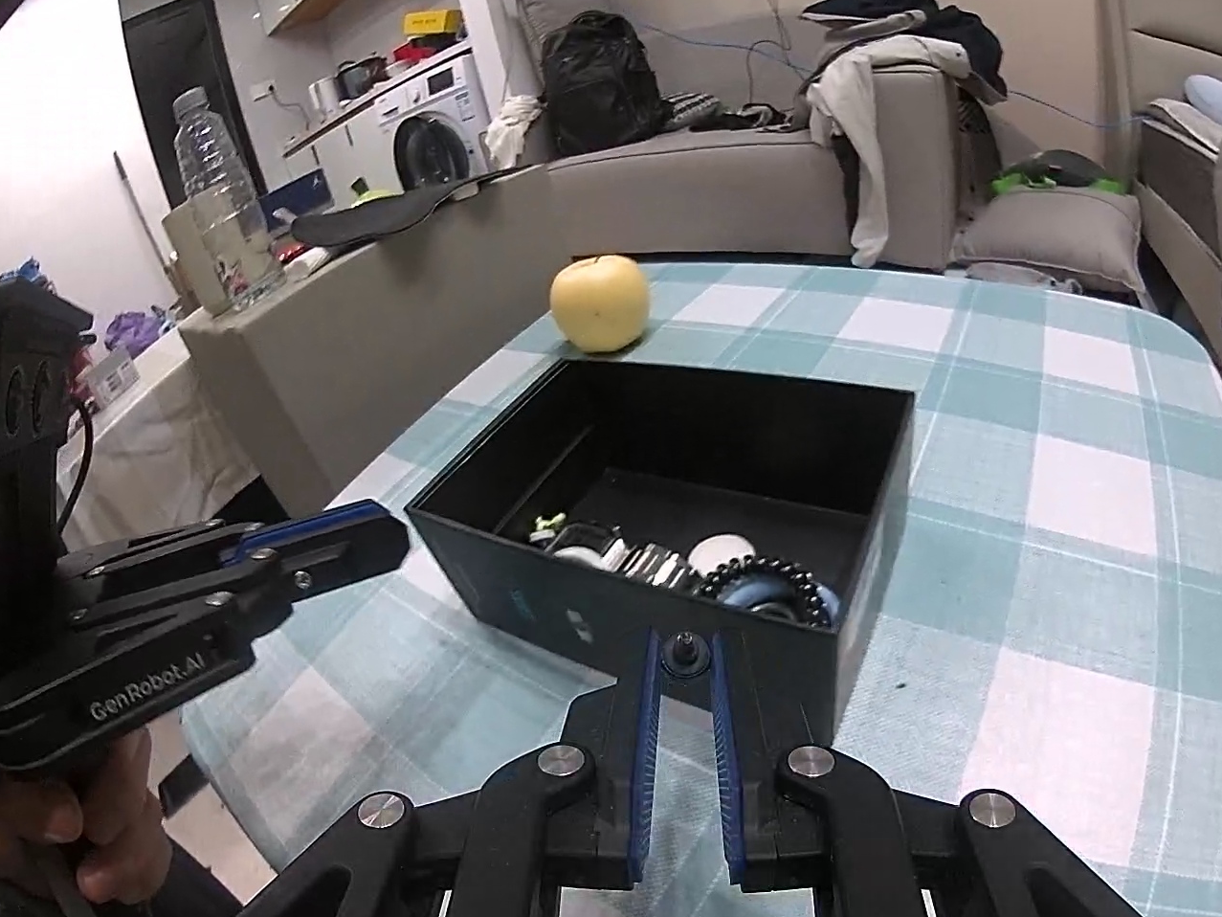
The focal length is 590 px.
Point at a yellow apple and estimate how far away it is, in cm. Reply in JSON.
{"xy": [602, 293], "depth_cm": 39.7}
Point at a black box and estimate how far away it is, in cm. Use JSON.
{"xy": [677, 457], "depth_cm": 29.5}
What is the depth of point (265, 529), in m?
0.155
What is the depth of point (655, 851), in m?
0.170
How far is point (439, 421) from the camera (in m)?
0.414
